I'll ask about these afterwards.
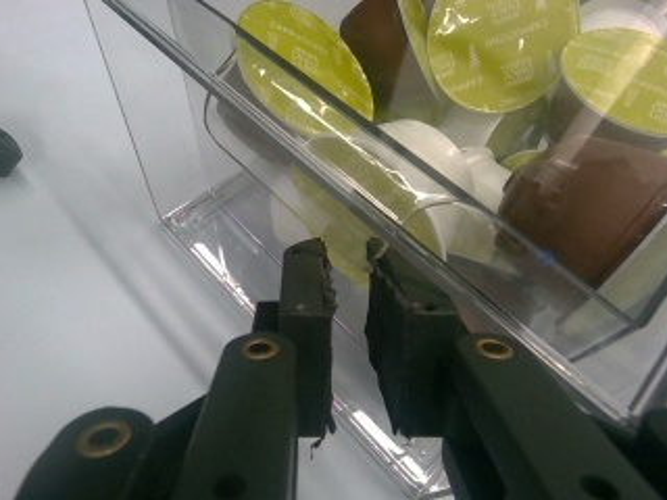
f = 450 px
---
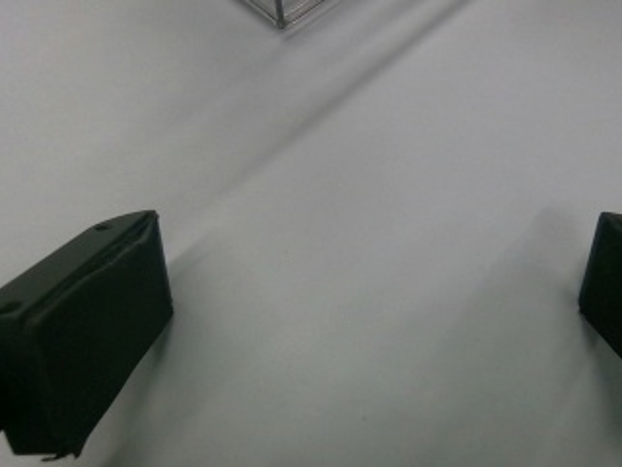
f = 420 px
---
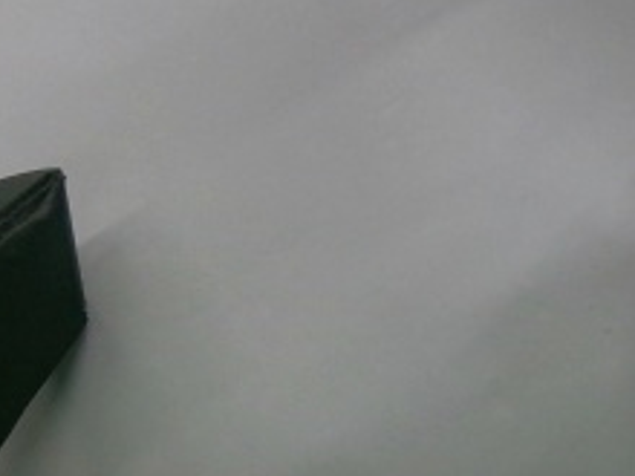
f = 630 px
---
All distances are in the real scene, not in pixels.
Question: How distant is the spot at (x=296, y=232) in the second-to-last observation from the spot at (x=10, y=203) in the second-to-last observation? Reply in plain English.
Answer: About 7.3 centimetres, straight-line.

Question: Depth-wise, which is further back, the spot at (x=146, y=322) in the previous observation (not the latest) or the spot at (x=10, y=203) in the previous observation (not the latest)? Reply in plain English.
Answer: The spot at (x=10, y=203) in the previous observation (not the latest) is more distant.

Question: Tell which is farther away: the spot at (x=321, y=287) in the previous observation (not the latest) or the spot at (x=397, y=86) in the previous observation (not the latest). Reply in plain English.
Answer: The spot at (x=397, y=86) in the previous observation (not the latest) is more distant.

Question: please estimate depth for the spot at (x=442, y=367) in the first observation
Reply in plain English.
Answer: Maybe 7.7 centimetres.

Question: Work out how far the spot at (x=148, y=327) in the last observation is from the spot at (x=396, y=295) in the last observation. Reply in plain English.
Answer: Somewhere around 3.8 centimetres.

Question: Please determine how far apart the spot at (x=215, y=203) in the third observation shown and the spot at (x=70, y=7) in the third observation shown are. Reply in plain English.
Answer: Just about 5.1 centimetres.

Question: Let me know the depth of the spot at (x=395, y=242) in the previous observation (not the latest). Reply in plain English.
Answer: Estimated at 10.1 centimetres.

